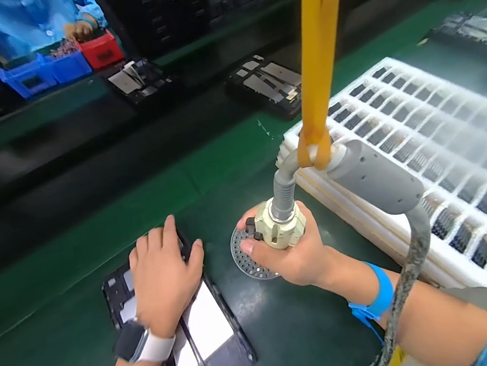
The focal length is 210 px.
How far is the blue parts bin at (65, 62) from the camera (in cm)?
71.9
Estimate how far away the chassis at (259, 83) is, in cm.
58.6
